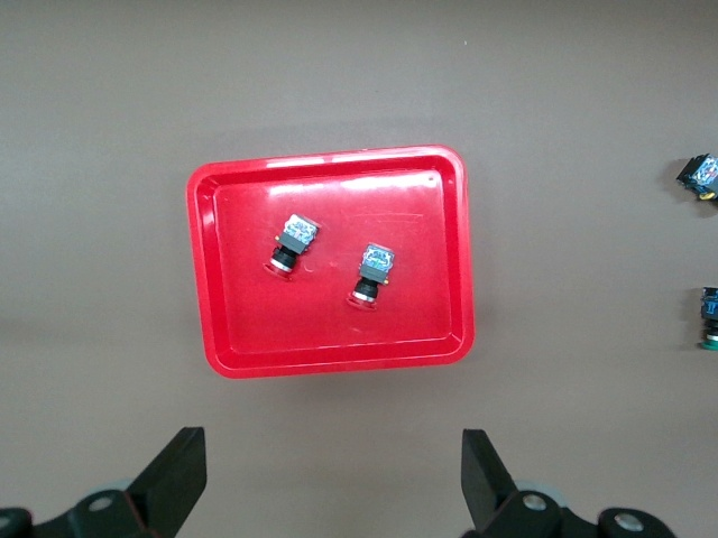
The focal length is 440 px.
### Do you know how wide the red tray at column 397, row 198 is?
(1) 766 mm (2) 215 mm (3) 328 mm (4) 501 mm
3

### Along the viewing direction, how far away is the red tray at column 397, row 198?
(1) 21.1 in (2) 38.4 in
1

